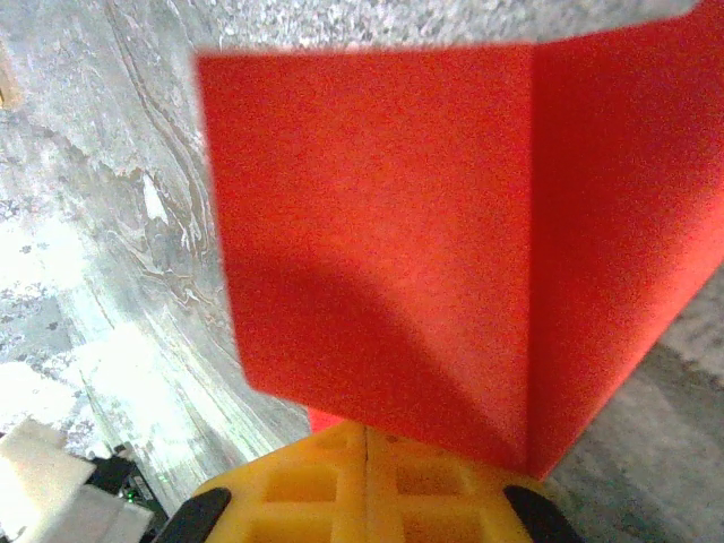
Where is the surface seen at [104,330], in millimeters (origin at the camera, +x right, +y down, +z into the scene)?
(-208, 47, 353)

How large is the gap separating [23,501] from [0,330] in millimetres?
617

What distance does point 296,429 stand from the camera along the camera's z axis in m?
0.13

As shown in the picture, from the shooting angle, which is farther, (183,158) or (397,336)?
(183,158)

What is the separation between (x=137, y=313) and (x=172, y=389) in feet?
0.15

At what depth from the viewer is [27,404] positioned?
0.63m

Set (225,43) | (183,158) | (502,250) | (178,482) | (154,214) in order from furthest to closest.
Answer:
1. (178,482)
2. (154,214)
3. (183,158)
4. (225,43)
5. (502,250)

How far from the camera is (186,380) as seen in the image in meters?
0.20

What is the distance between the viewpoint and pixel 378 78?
0.06m

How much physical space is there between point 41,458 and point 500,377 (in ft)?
0.47

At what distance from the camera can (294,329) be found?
90 mm

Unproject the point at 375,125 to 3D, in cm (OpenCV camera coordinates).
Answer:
(0.2, -2.1, 6.4)

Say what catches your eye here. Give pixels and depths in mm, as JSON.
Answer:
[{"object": "creased sheet", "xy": [373, 226], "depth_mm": 69}]

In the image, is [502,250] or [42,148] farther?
[42,148]

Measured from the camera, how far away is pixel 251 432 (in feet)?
0.51

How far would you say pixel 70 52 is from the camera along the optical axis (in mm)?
186

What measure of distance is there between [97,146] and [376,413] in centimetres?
19.0

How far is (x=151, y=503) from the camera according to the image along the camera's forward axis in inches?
16.48
